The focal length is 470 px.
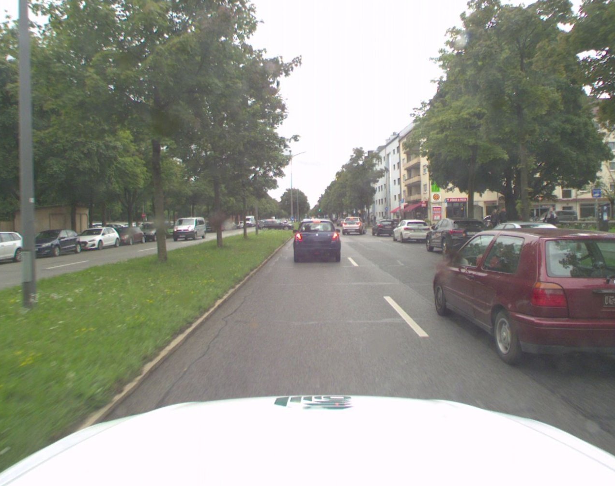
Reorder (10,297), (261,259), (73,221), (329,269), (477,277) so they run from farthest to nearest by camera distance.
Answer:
(73,221)
(261,259)
(329,269)
(10,297)
(477,277)

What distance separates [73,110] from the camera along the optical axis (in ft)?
32.5

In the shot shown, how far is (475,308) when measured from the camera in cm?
583

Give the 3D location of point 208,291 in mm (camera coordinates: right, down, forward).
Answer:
(-1773, 846, 8458)

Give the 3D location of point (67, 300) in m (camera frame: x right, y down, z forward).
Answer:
(-3.69, 0.87, 7.25)

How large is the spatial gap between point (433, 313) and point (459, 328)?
3.35 ft

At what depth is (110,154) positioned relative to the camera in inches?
1163

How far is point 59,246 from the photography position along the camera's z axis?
2531 cm

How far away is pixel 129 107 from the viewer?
10.8 metres

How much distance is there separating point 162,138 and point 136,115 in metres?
1.08

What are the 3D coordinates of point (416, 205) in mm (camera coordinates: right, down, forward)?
(16149, -5646, 69942)

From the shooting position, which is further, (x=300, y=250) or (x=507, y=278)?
(x=300, y=250)

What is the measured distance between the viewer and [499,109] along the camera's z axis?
19.1 metres

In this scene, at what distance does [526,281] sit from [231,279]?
725 cm

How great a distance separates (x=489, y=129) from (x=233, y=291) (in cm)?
1468

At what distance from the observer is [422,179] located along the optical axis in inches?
2728

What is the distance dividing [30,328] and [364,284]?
273 inches

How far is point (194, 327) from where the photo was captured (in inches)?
251

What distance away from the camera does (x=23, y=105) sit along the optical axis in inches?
264

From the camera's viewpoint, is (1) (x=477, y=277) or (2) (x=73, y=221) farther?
(2) (x=73, y=221)

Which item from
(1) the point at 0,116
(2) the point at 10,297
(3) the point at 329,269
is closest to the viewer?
(2) the point at 10,297

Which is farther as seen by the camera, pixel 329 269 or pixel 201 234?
pixel 201 234

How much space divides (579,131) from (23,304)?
1309 inches
